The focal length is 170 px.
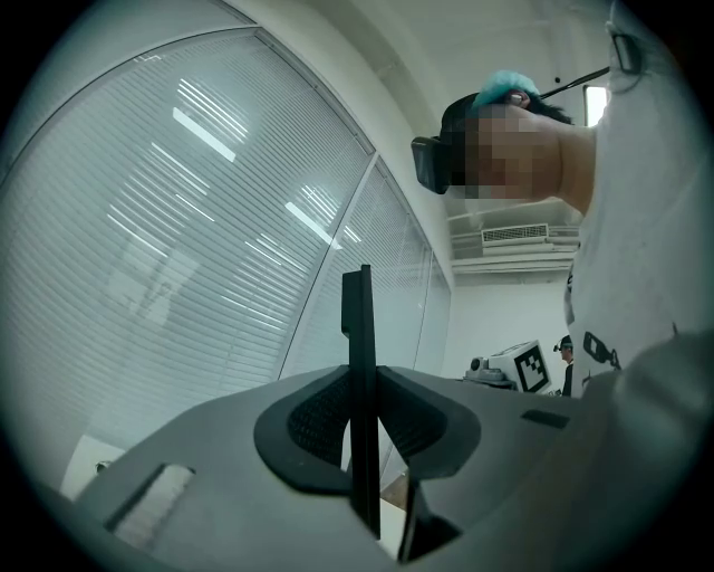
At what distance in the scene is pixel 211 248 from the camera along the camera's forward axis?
1.157 ft

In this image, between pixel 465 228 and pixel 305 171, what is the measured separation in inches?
106.18

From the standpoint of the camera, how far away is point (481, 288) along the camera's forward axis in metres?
2.302

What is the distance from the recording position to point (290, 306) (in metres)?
0.533

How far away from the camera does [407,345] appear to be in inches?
45.50

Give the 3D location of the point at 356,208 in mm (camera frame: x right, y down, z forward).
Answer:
(-10, -386, 803)

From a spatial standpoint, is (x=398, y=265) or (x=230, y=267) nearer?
(x=230, y=267)

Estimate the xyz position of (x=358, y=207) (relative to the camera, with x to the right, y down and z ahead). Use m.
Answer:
(0.001, -0.401, 0.821)

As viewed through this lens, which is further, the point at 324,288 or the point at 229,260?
the point at 324,288

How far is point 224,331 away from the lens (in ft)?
1.223

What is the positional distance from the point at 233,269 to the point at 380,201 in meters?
0.904

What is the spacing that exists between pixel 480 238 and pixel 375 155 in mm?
2330

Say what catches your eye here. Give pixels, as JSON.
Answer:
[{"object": "handset", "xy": [358, 317]}]

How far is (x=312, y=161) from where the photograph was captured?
60.2 cm

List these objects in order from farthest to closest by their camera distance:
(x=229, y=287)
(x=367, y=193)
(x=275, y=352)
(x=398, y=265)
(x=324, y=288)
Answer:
(x=398, y=265) > (x=367, y=193) > (x=324, y=288) > (x=275, y=352) > (x=229, y=287)

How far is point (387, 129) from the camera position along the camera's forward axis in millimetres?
1112

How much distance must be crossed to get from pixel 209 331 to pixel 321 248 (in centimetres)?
46.4

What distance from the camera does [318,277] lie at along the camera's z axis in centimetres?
57.6
